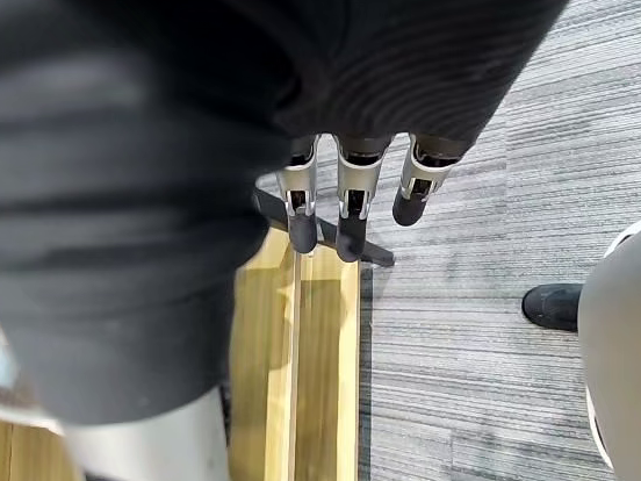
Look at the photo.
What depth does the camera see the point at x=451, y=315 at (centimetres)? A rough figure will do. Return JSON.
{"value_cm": 54}
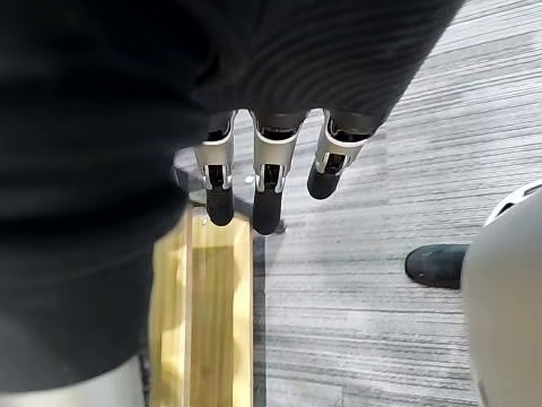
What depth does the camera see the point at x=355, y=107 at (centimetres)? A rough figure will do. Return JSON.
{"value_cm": 9}
